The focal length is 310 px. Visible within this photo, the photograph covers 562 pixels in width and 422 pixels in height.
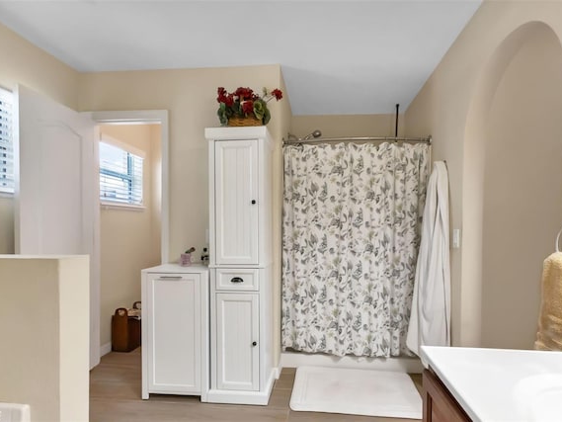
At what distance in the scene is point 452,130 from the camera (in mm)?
2041

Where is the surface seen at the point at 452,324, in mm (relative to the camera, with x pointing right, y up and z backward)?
(1151, -760, -2018)

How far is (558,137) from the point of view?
1.68 meters

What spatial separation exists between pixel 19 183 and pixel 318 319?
2286 millimetres

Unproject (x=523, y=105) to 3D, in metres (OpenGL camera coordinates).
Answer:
(1.49, 0.65, -1.83)

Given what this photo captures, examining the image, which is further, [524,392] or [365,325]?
[365,325]

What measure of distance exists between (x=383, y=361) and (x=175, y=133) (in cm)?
253

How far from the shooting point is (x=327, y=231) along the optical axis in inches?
99.2

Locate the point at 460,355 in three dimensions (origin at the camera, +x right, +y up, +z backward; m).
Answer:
(0.50, -0.40, -0.83)

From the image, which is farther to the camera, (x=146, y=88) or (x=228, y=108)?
(x=146, y=88)

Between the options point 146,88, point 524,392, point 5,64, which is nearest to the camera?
point 524,392

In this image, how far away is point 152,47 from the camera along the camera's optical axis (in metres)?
2.22

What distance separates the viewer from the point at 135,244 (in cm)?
348

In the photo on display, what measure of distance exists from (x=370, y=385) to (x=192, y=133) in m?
2.37

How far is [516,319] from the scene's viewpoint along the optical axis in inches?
72.8

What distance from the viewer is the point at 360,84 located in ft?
8.82

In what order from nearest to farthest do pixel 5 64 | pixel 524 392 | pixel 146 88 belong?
pixel 524 392 → pixel 5 64 → pixel 146 88

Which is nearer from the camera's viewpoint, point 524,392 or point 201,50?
point 524,392

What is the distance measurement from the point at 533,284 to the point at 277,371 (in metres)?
1.86

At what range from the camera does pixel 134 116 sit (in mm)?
2537

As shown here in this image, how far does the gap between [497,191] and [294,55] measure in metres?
1.66

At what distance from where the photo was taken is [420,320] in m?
2.21

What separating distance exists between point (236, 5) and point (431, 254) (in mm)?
1997
